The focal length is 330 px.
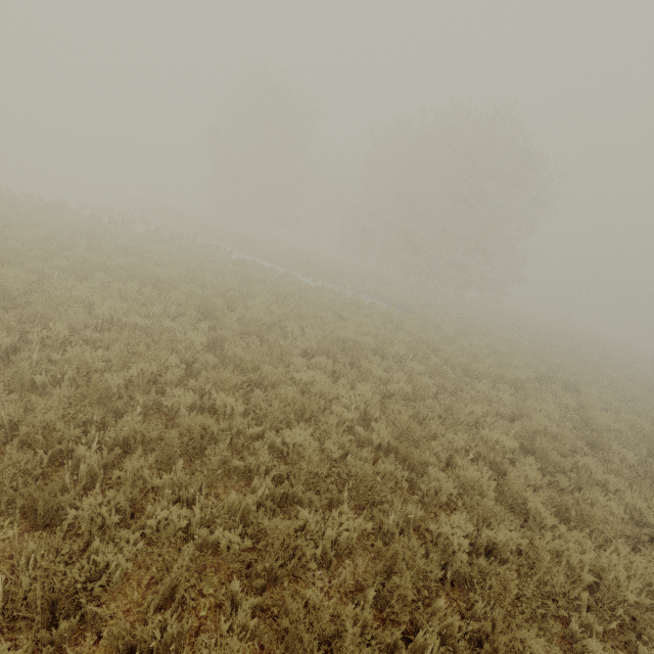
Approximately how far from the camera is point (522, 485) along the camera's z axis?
218 inches

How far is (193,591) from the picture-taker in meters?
2.83

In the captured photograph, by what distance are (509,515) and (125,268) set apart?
12.0 metres

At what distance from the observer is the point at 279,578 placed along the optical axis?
3.23 meters

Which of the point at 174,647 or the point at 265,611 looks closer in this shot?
the point at 174,647

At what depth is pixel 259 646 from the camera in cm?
277

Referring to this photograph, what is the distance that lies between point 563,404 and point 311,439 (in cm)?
937

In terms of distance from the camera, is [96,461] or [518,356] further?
[518,356]

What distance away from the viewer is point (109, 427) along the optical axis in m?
4.02

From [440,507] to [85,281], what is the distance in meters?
10.3

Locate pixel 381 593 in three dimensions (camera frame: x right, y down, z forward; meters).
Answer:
(0.55, 2.67, 3.28)

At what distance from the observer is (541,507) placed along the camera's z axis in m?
5.24

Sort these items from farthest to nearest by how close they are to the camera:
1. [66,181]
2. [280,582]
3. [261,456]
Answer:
[66,181], [261,456], [280,582]

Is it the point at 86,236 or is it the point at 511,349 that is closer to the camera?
the point at 86,236

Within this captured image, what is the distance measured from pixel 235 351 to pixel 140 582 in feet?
13.9

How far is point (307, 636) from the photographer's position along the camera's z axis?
7.98 ft

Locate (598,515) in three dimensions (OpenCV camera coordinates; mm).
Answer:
(3935, 2734, 4742)

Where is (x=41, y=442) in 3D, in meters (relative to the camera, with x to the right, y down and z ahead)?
(-3.28, 1.33, 3.76)

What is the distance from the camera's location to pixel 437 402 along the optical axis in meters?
8.23

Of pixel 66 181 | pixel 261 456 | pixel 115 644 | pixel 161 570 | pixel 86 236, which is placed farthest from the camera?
pixel 66 181

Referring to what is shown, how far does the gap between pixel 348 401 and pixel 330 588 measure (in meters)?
3.74
